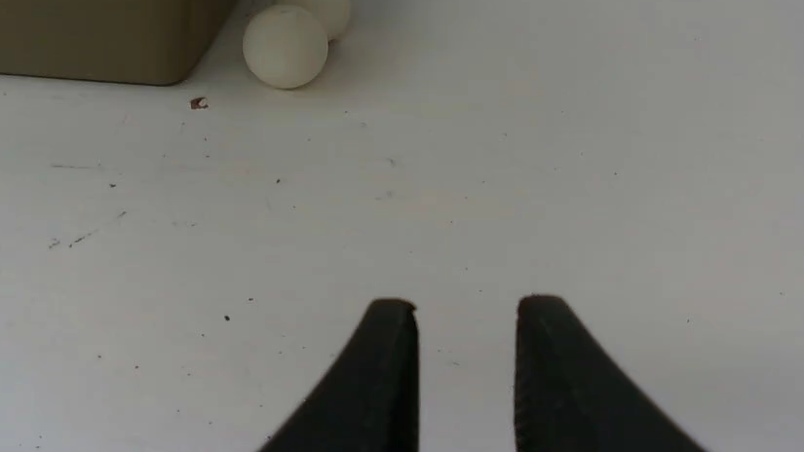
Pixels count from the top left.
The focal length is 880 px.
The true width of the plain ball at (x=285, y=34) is 4 cm.
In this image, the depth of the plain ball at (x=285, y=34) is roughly 41 cm.
